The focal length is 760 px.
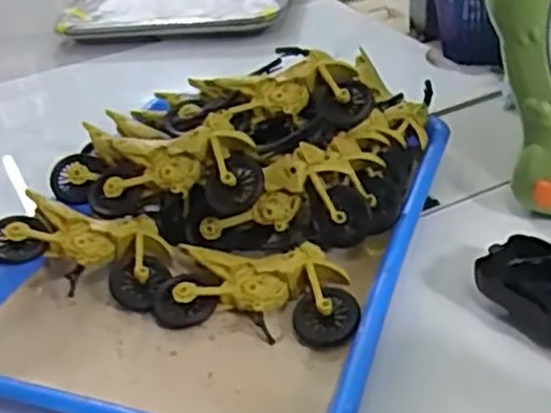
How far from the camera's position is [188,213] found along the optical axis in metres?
0.492

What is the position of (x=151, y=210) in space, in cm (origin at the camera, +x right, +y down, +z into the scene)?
(-8.3, 0.3, 50.7)

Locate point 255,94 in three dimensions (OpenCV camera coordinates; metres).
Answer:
(-0.014, -0.076, 0.517)

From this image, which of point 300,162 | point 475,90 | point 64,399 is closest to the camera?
point 64,399

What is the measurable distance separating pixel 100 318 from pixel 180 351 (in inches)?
2.32

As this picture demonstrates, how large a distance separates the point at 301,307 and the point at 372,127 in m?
0.148

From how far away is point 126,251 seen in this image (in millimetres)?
474

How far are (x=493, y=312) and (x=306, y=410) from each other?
0.131m

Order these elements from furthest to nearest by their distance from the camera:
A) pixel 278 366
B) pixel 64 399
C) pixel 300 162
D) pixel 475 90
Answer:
pixel 475 90
pixel 300 162
pixel 278 366
pixel 64 399

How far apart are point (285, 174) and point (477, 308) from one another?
0.458 feet

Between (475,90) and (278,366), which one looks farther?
(475,90)

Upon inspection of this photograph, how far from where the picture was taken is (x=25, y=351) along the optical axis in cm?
43.1

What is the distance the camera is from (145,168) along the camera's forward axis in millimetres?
486

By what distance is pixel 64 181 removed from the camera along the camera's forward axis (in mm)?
513

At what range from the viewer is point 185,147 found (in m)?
0.474

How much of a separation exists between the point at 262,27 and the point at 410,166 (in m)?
0.323

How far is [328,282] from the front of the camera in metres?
0.444

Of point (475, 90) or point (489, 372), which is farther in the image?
point (475, 90)

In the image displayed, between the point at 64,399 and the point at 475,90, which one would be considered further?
the point at 475,90

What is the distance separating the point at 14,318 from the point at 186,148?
14.6 cm

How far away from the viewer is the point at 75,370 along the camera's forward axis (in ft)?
1.374

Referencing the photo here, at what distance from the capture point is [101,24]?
839mm

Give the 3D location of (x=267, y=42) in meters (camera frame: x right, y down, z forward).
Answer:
(-0.008, -0.173, 0.805)
